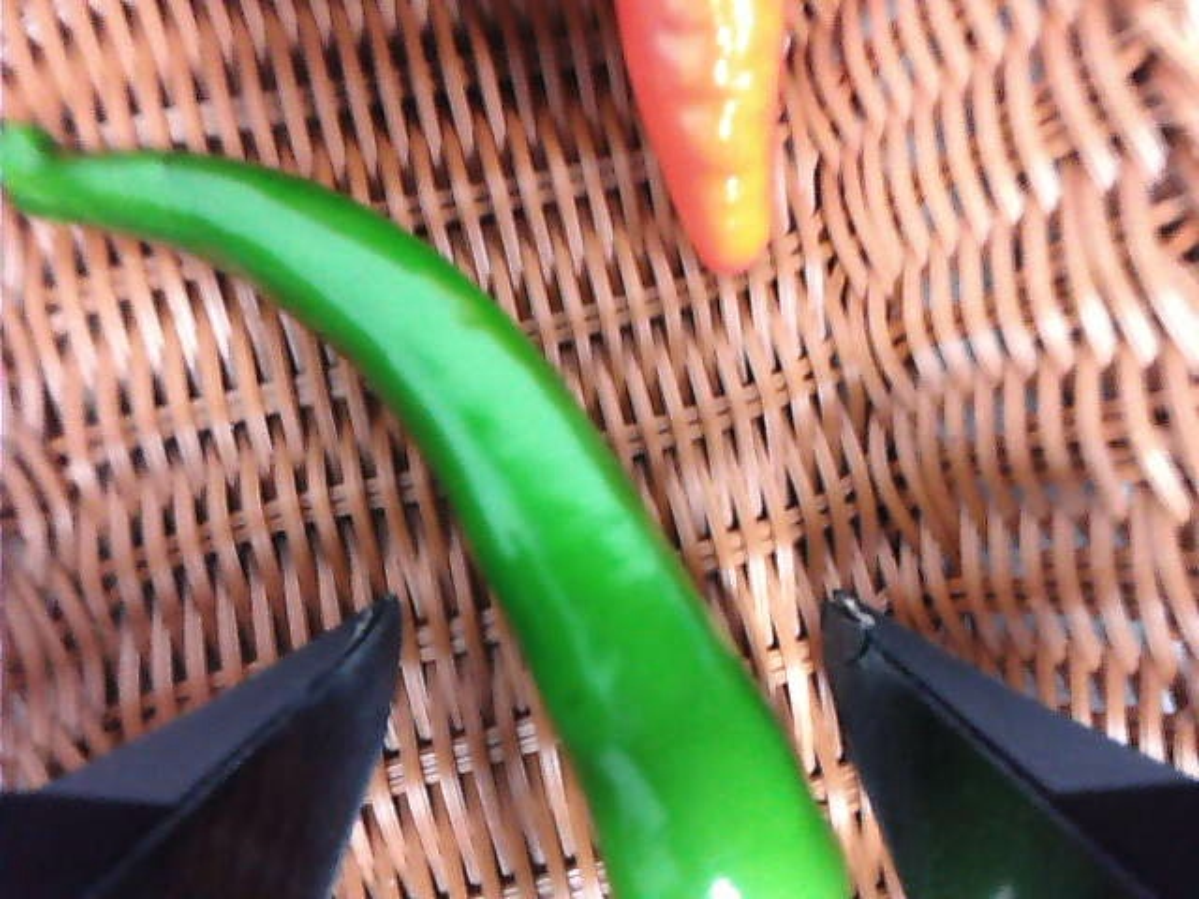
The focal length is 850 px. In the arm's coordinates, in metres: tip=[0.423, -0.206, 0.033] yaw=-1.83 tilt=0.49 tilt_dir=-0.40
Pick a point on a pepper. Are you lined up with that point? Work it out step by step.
Pepper: pixel (546, 544)
Going straight down, the gripper lands at: (612, 622)
Gap right in the image: about -0.010 m
Gap up in the image: about 0.012 m
Image right, in the arm's axes = (cos(yaw), sin(yaw)) = (cos(-1.83), sin(-1.83)) = (-0.256, -0.967)
Image up, in the arm's axes = (-sin(yaw), cos(yaw)) = (0.967, -0.256)
Move = gap right * image right + gap up * image up = -0.010 * (-0.256, -0.967) + 0.012 * (0.967, -0.256) = (0.014, 0.007) m
Goal = tip + move = (0.423, -0.206) + (0.014, 0.007) = (0.437, -0.199) m
Distance to move = sqrt(0.014^2 + 0.007^2) = 0.016 m
Lined up (within 0.02 m)? 0.016 < 0.02, so yes
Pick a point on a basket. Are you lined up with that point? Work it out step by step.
Basket: pixel (975, 375)
Going straight down, the gripper lands at: (612, 622)
Gap right in the image: about 0.059 m
Gap up in the image: about 0.039 m
Image right, in the arm's axes = (cos(yaw), sin(yaw)) = (cos(-1.83), sin(-1.83)) = (-0.256, -0.967)
Image up, in the arm's axes = (-sin(yaw), cos(yaw)) = (0.967, -0.256)
Move = gap right * image right + gap up * image up = 0.059 * (-0.256, -0.967) + 0.039 * (0.967, -0.256) = (0.023, -0.067) m
Goal = tip + move = (0.423, -0.206) + (0.023, -0.067) = (0.446, -0.273) m
Distance to move = sqrt(0.023^2 + (-0.067)^2) = 0.071 m
Lined up (within 0.02 m)? 0.071 >= 0.02, so no
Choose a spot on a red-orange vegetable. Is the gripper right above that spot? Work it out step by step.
Red-orange vegetable: pixel (710, 113)
Going straight down, the gripper lands at: (612, 622)
Gap right in the image: about 0.014 m
Gap up in the image: about 0.076 m
Image right, in the arm's axes = (cos(yaw), sin(yaw)) = (cos(-1.83), sin(-1.83)) = (-0.256, -0.967)
Image up, in the arm's axes = (-sin(yaw), cos(yaw)) = (0.967, -0.256)
Move = gap right * image right + gap up * image up = 0.014 * (-0.256, -0.967) + 0.076 * (0.967, -0.256) = (0.070, -0.033) m
Goal = tip + move = (0.423, -0.206) + (0.070, -0.033) = (0.493, -0.239) m
Distance to move = sqrt(0.070^2 + (-0.033)^2) = 0.077 m
Lined up (within 0.02 m)? 0.077 >= 0.02, so no
